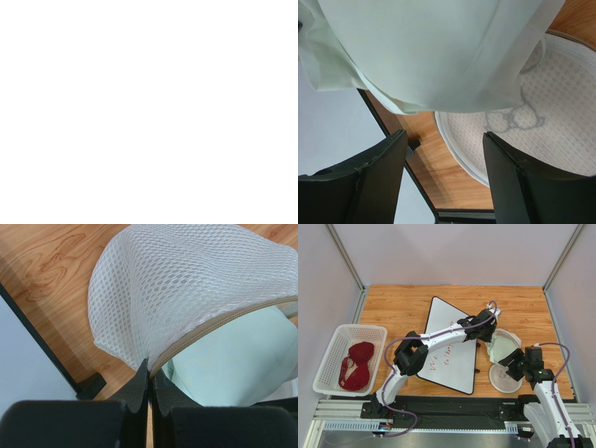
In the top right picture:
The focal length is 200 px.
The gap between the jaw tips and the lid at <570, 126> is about 9.5cm.
